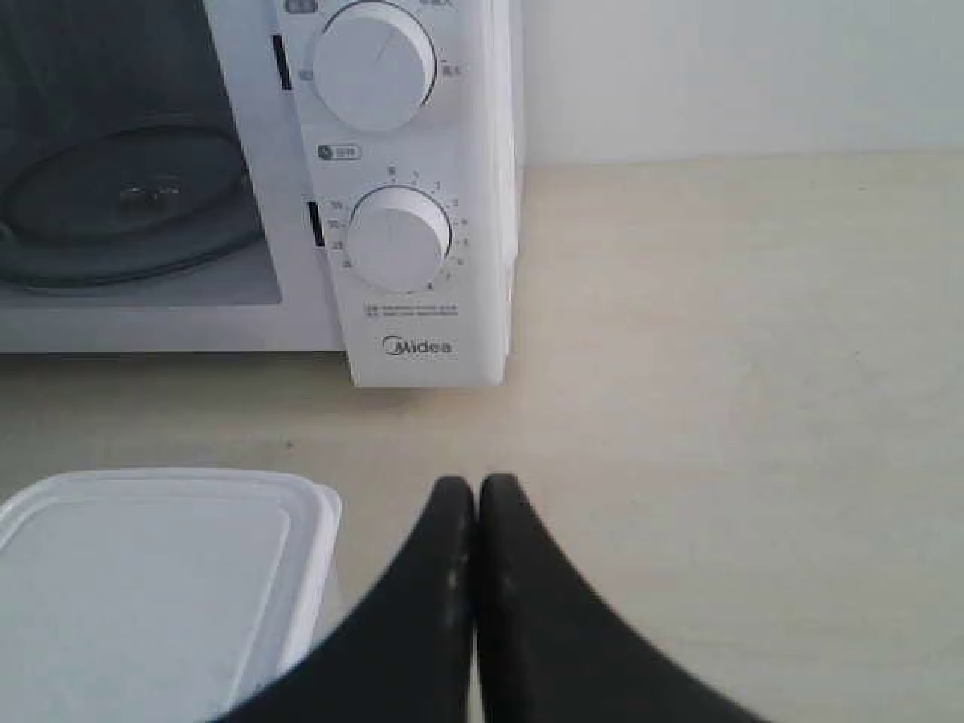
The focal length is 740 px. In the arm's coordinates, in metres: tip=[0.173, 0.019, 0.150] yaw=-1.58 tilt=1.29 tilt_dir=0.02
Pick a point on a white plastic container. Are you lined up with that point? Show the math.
White plastic container: pixel (161, 591)
Going straight down, the gripper lands: below the image
Gap right in the image ≈ -0.118 m
Gap up in the image ≈ 0.077 m
Image right, in the arm's axes = (cos(yaw), sin(yaw)) = (cos(-1.58), sin(-1.58)) = (-0.009, -1.000)
Image up, in the arm's axes = (-sin(yaw), cos(yaw)) = (1.000, -0.009)
Move = gap right · image right + gap up · image up = -0.118 · (-0.009, -1.000) + 0.077 · (1.000, -0.009) = (0.078, 0.117) m
Target = tip + move = (0.173, 0.019) + (0.078, 0.117) = (0.251, 0.136) m
Length of the move = √(0.078² + 0.117²) = 0.141 m
Lined up (within 0.02 m)? 0.141 ≥ 0.02, so no
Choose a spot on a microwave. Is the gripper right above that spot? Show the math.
Microwave: pixel (350, 225)
Going straight down, the gripper lands: below the image
Gap right in the image ≈ -0.061 m
Gap up in the image ≈ 0.218 m
Image right, in the arm's axes = (cos(yaw), sin(yaw)) = (cos(-1.58), sin(-1.58)) = (-0.009, -1.000)
Image up, in the arm's axes = (-sin(yaw), cos(yaw)) = (1.000, -0.009)
Move = gap right · image right + gap up · image up = -0.061 · (-0.009, -1.000) + 0.218 · (1.000, -0.009) = (0.219, 0.059) m
Target = tip + move = (0.173, 0.019) + (0.219, 0.059) = (0.392, 0.078) m
Length of the move = √(0.219² + 0.059²) = 0.227 m
Lined up (within 0.02 m)? 0.227 ≥ 0.02, so no
